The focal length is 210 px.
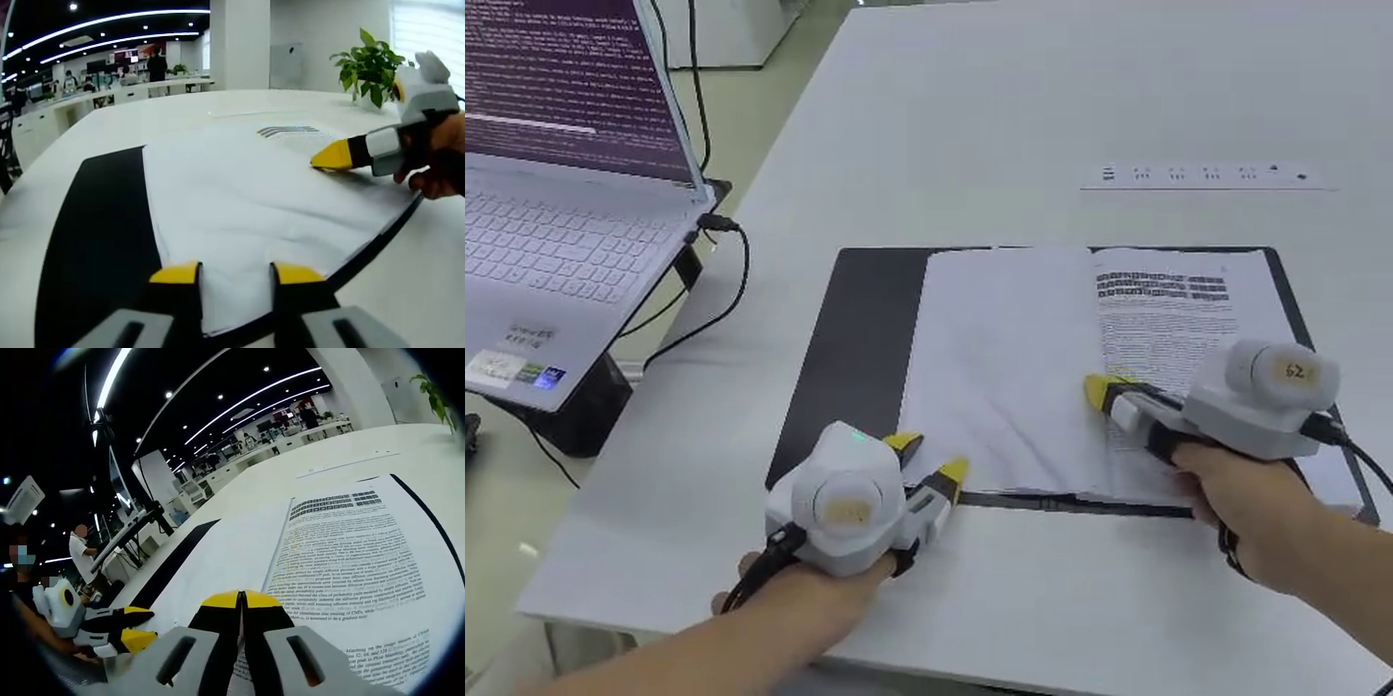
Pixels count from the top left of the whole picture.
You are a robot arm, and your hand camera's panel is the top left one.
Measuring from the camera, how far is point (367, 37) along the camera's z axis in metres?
0.641

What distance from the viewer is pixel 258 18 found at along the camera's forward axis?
233.7cm

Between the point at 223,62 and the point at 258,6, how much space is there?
1066 millimetres

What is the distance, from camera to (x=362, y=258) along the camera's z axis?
121mm

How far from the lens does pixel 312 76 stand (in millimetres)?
2816

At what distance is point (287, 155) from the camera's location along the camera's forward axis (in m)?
0.255

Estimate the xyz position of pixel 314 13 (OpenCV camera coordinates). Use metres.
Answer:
(1.304, -2.557, 2.354)

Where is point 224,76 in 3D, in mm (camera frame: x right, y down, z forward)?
(-112, -1336, 2607)

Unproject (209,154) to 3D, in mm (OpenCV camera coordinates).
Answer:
(-30, -27, 272)

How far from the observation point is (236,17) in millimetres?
2218

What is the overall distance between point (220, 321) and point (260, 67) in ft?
10.346

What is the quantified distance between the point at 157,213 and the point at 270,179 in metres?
0.116

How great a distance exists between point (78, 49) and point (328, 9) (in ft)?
22.418

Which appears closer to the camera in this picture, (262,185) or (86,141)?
(262,185)

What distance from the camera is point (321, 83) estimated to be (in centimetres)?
269.3

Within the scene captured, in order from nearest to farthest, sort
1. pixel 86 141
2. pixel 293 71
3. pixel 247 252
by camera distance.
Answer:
pixel 247 252 → pixel 86 141 → pixel 293 71

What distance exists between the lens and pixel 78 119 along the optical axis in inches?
95.07

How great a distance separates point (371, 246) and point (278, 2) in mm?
4539

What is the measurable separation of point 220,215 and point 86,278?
0.391 feet

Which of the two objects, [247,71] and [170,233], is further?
[247,71]

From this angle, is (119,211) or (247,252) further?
(119,211)

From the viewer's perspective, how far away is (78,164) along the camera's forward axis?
0.876 ft

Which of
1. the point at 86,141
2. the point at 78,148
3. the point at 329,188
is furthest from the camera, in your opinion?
the point at 86,141
